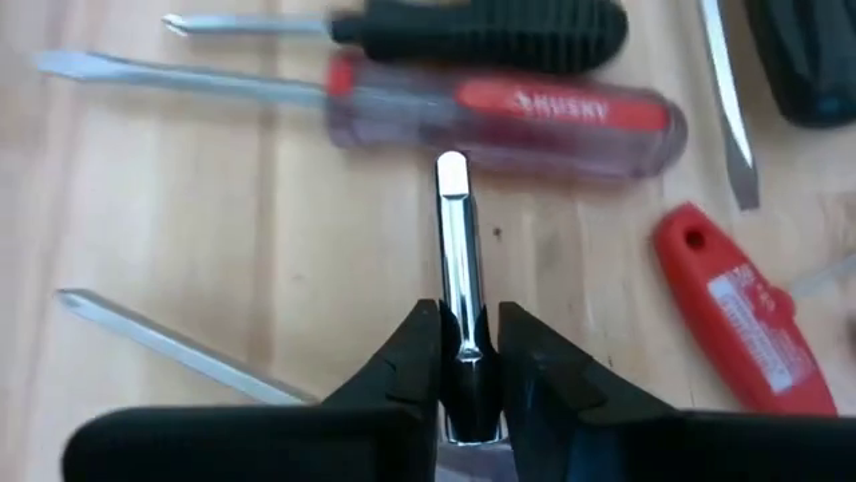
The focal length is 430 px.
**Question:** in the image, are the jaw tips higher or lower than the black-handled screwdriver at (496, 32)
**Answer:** lower

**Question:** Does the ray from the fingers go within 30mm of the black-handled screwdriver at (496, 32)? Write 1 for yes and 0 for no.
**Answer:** 0

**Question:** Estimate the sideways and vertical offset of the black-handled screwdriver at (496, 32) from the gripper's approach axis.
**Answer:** right by 1.0cm, up by 7.0cm

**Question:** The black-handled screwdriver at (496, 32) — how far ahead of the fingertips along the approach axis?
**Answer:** roughly 4.8cm

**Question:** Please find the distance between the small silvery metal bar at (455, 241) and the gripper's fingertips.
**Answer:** roughly 2.1cm

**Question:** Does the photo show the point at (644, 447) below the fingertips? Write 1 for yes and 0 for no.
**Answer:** 1

